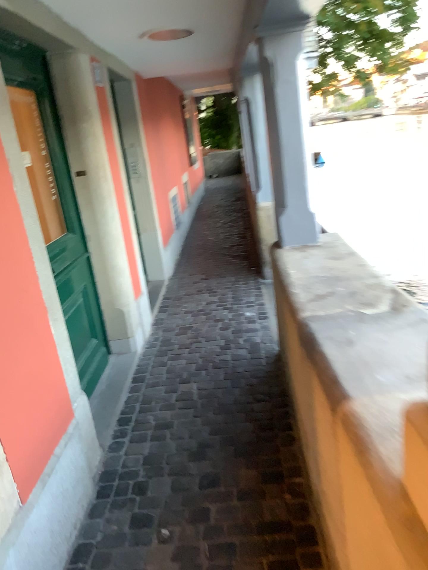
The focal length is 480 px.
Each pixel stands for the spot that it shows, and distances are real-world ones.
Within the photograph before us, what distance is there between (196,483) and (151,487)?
19cm

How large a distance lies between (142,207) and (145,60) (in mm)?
1288

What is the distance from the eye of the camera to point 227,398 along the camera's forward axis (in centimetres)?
260

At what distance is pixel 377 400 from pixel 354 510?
10.0 inches

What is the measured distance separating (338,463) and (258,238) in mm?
3478

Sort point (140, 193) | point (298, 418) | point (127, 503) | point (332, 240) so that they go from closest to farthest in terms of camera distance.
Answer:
1. point (127, 503)
2. point (298, 418)
3. point (332, 240)
4. point (140, 193)

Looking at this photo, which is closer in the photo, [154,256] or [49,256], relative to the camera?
[49,256]

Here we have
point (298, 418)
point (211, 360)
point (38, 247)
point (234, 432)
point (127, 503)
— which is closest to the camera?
point (38, 247)

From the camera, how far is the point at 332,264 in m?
2.17

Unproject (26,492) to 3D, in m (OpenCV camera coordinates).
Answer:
(-0.58, 0.67, 1.49)

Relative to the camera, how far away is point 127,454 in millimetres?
2248

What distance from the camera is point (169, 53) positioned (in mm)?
3777

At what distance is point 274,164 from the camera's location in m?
2.52

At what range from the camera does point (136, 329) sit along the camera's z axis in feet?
10.9

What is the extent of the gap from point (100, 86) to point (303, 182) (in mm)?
1475

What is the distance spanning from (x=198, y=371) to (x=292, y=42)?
191 cm

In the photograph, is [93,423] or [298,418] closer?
[298,418]

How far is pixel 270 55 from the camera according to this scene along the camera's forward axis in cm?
242

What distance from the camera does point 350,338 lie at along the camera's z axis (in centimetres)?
144

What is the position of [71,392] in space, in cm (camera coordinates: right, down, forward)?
(-59, 47, 197)

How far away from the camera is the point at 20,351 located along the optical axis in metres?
1.58

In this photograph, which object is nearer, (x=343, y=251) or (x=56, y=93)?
(x=343, y=251)

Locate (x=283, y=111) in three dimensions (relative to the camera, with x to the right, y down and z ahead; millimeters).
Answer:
(361, -864, 2451)
